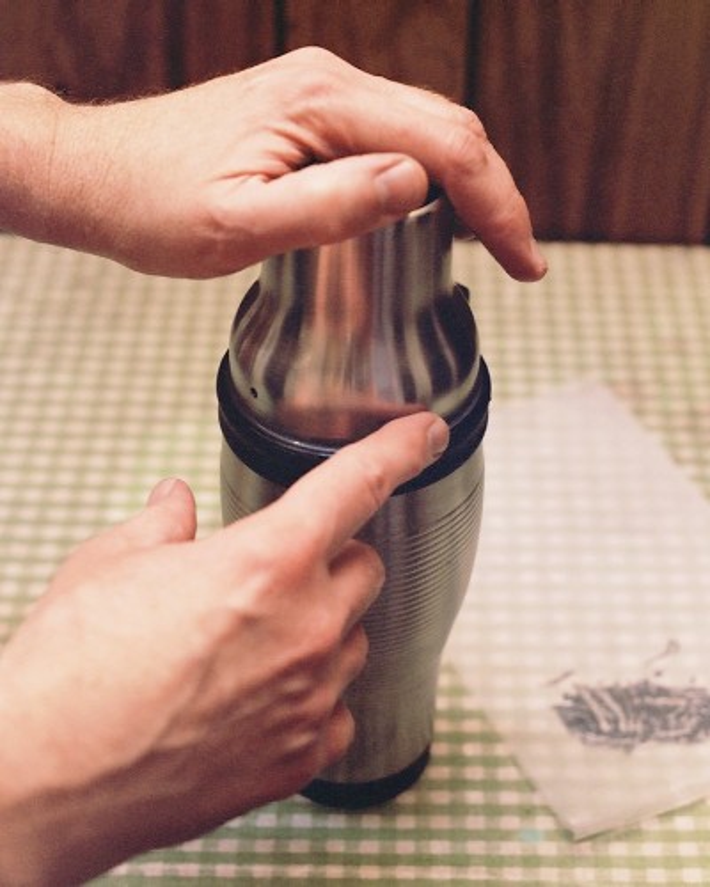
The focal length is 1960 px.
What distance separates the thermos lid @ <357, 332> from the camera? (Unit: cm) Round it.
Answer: 60 cm
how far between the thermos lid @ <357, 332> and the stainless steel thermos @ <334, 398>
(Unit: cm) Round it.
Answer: 2 cm
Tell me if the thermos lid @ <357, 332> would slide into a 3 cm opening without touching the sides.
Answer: Nope
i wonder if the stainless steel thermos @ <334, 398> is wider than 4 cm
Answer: Yep
